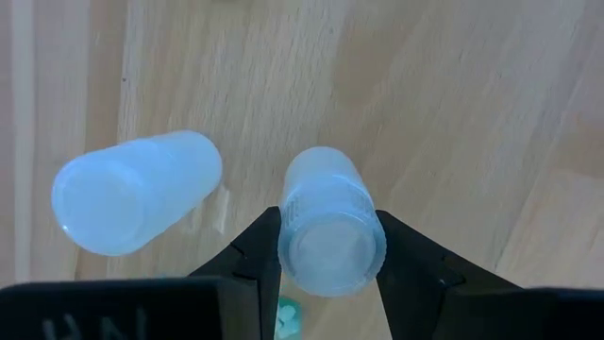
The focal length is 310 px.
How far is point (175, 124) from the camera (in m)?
0.142
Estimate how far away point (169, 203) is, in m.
0.097
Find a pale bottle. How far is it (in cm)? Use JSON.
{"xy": [327, 224], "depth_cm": 8.5}
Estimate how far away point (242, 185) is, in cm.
14.9
